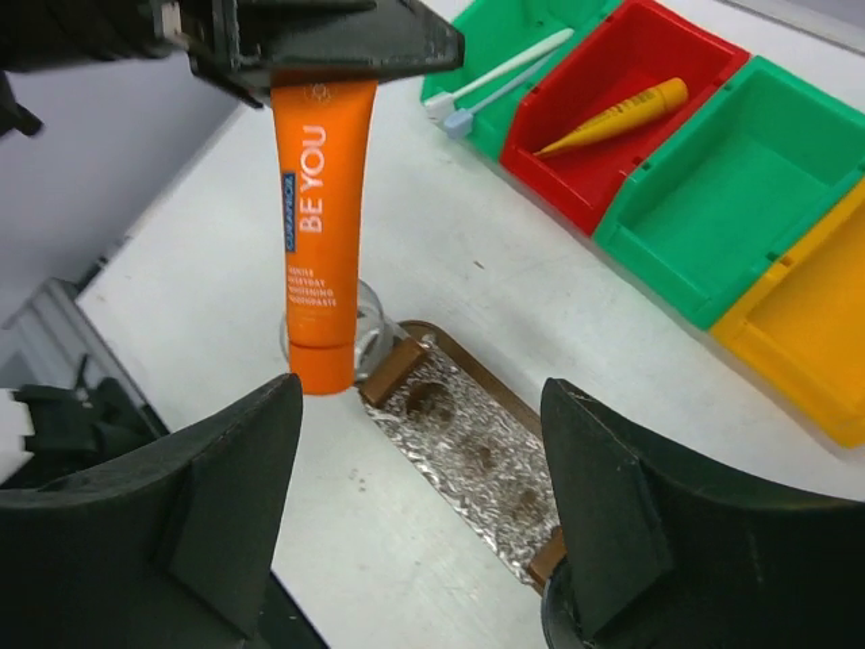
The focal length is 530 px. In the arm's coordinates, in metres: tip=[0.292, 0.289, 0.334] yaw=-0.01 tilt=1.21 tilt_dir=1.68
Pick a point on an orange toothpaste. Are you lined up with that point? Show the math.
Orange toothpaste: pixel (325, 229)
Spot straight below the gripper: (550, 464)
Offset right in the image ≈ -0.050 m
Offset up in the image ≈ 0.073 m
Image right, in the arm's axes = (cos(yaw), sin(yaw)) = (cos(-0.01), sin(-0.01)) = (1.000, -0.010)
Image up, in the arm's axes = (-sin(yaw), cos(yaw)) = (0.010, 1.000)
Move = offset right × image right + offset up × image up = -0.050 × (1.000, -0.010) + 0.073 × (0.010, 1.000) = (-0.049, 0.073) m
Target = tip + move = (0.292, 0.289) + (-0.049, 0.073) = (0.243, 0.362) m
Length of the move = √((-0.049)² + 0.073²) = 0.088 m
Lined up (within 0.02 m)? 0.088 ≥ 0.02, so no
